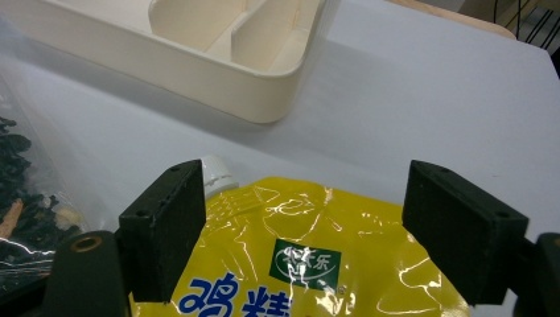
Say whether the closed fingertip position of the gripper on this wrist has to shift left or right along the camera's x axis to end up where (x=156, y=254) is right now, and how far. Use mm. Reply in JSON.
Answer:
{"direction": "left", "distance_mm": 36}

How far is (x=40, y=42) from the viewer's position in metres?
0.210

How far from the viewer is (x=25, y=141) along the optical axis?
16.3 cm

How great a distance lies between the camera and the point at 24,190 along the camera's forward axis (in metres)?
0.146

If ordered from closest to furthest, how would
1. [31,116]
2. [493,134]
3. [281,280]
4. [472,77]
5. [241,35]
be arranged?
[281,280] < [241,35] < [31,116] < [493,134] < [472,77]

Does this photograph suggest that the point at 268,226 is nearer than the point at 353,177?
Yes

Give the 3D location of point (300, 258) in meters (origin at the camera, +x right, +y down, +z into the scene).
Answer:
(0.010, 0.046, 0.133)

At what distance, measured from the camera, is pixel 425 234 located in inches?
3.47

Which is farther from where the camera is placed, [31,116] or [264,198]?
[31,116]

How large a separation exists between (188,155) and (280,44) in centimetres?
12.4

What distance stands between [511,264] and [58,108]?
9.07 inches

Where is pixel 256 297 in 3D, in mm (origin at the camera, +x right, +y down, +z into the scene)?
(-10, 59, 120)

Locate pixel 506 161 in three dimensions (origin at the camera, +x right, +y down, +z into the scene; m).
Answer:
(0.163, 0.003, 0.204)

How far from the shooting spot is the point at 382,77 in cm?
24.0

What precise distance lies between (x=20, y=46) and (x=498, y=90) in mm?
384

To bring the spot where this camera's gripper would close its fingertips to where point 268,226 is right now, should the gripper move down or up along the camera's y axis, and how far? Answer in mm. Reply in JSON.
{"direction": "down", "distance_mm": 27}

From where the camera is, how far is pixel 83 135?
0.170 meters

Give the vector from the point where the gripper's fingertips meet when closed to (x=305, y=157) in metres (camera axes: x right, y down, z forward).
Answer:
(0.008, -0.007, 0.070)

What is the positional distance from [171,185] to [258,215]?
0.069 m

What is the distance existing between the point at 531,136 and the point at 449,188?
21.0 cm

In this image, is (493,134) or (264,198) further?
(493,134)

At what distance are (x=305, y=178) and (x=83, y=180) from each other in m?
0.123

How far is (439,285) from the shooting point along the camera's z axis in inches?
5.13

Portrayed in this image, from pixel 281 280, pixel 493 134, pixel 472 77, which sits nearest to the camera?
pixel 281 280

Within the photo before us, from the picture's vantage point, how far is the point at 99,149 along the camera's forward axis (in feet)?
0.546

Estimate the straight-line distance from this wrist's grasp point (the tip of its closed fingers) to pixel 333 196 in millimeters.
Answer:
45

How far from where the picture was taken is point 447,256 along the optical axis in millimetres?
80
